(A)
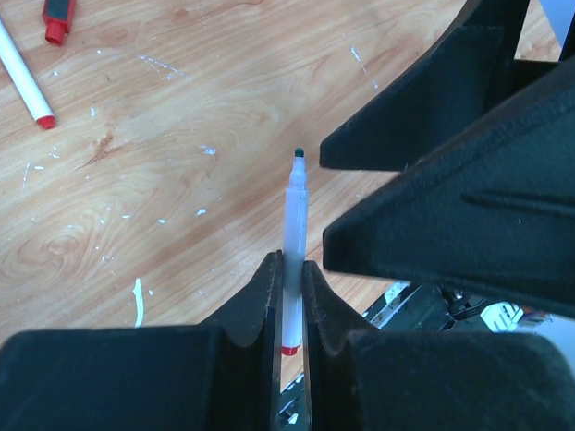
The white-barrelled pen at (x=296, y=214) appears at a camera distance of 0.14 metres.
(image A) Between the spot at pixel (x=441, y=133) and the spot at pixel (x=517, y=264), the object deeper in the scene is the spot at pixel (x=441, y=133).
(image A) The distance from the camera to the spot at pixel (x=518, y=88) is 0.14 metres.
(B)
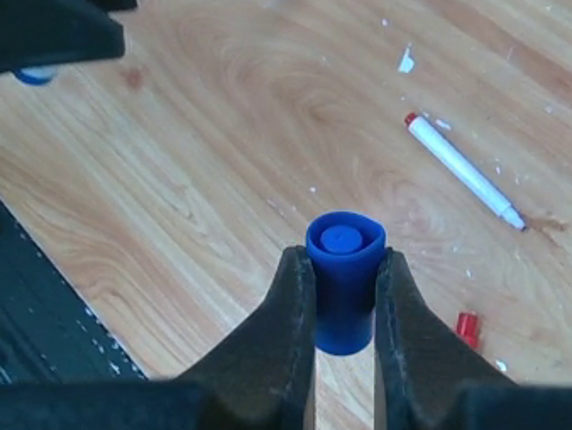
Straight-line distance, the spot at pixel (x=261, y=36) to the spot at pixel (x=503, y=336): 0.22 metres.
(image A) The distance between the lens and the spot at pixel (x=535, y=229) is 0.08 metres.
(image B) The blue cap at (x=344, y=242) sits 0.14 metres from the camera.
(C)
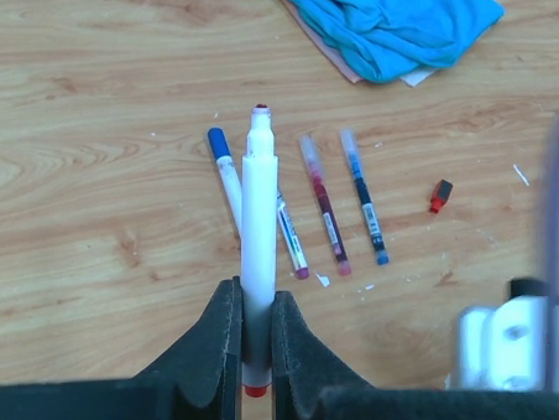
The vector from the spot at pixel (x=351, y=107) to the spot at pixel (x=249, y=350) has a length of 0.45 metres.
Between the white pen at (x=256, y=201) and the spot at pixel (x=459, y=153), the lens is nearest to the white pen at (x=256, y=201).
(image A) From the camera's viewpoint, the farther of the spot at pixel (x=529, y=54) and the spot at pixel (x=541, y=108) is the spot at pixel (x=529, y=54).
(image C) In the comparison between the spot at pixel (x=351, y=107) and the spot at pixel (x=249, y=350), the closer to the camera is the spot at pixel (x=249, y=350).
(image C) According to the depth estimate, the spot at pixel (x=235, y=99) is 0.49 metres from the camera.
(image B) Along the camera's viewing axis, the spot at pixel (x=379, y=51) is 0.36 metres out.
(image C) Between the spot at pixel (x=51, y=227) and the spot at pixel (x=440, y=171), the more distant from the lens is the spot at pixel (x=440, y=171).
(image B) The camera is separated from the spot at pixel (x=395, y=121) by 0.35 metres.
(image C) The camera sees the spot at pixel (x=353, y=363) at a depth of 0.39 metres.
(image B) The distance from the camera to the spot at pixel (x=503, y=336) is 0.31 metres.
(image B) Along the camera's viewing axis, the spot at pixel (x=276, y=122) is 0.38 metres out.
